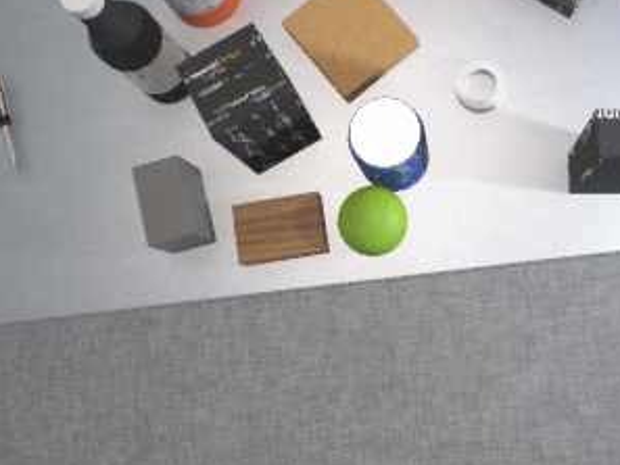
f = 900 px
From the camera, the spot at pixel 46,351 is more distant than the spot at pixel 353,82 by 82 centimeters.
The z-distance from the camera to the spot at pixel 216,21 is 91 centimeters.
The range from the camera to the spot at pixel 472,309 is 157 centimeters.
The camera is separated from the box near 174,205 by 82 centimeters.
